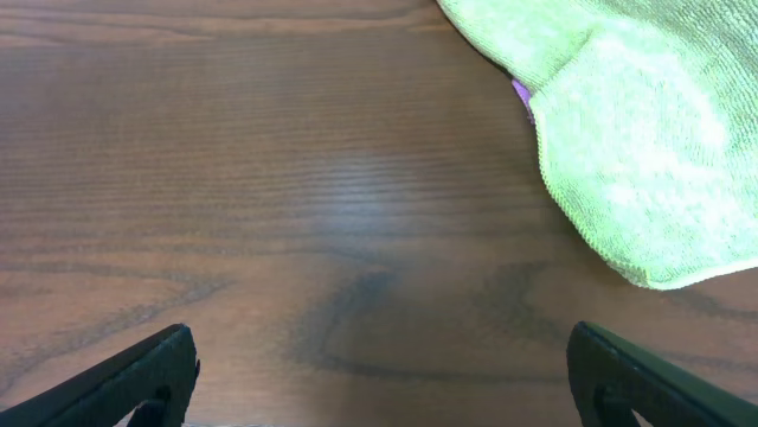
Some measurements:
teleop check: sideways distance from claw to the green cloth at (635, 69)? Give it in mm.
Probably 136 mm right.
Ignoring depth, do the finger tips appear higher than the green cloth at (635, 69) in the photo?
No.
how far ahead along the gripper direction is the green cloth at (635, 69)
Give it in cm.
The green cloth at (635, 69) is 14.3 cm ahead.
